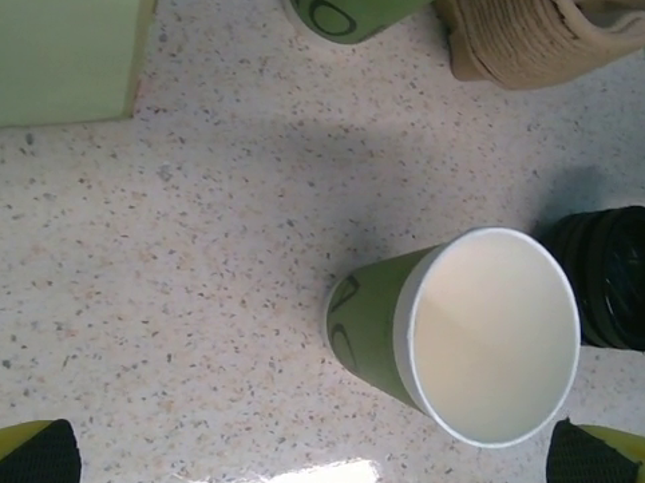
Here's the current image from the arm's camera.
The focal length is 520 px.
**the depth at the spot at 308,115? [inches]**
12 inches

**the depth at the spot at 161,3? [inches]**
11 inches

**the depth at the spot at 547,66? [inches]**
11 inches

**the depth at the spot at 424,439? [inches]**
13 inches

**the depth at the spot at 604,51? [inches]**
10 inches

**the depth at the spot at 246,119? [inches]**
11 inches

